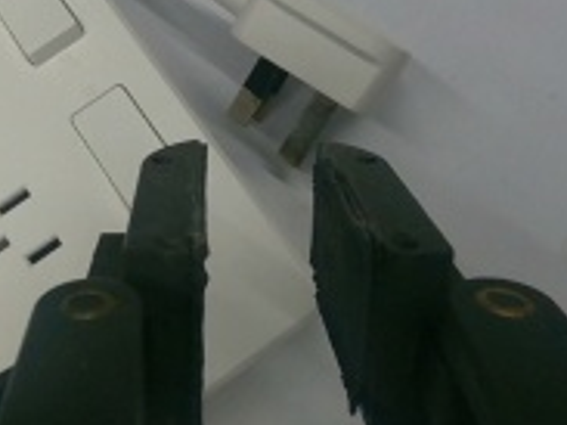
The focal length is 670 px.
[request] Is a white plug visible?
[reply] Yes.
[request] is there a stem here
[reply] No.
